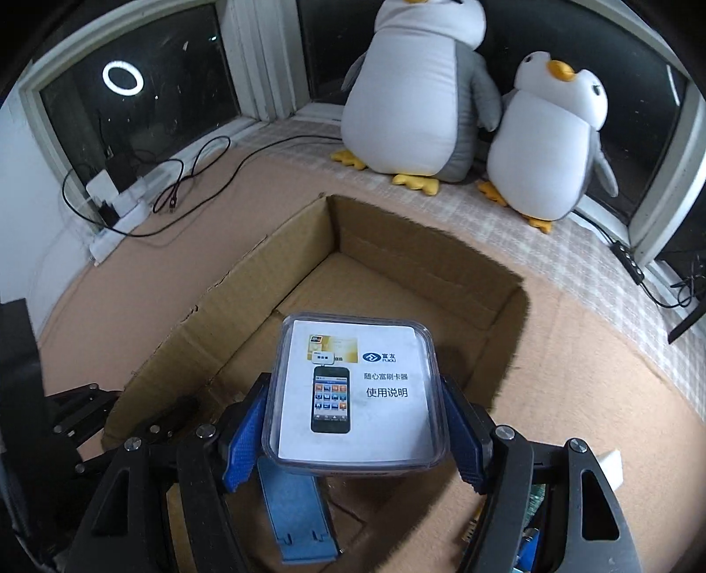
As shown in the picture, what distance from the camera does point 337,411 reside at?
91 mm

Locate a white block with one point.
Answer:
(611, 465)

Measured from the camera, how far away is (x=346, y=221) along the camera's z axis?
217 millimetres

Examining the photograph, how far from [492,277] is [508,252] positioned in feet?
0.375

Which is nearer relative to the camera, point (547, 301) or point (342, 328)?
point (342, 328)

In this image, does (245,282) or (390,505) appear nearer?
(390,505)

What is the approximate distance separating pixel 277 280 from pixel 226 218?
15.8 cm

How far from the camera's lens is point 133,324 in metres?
0.226

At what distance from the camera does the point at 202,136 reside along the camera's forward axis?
1.356ft

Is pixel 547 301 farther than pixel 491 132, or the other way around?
pixel 491 132

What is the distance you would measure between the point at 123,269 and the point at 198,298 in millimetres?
176

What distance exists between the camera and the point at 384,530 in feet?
0.352

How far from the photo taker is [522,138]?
0.664 feet

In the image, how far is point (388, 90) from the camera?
228 millimetres

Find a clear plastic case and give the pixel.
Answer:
(355, 392)

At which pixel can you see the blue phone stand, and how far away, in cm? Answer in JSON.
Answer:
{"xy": [296, 511], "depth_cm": 12.8}

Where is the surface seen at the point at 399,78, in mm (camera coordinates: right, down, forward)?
(48, -244, 213)

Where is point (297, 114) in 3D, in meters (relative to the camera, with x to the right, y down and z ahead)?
(-0.120, -0.406, 0.464)

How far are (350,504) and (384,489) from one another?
0.078 feet

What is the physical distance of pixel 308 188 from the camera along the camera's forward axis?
311mm
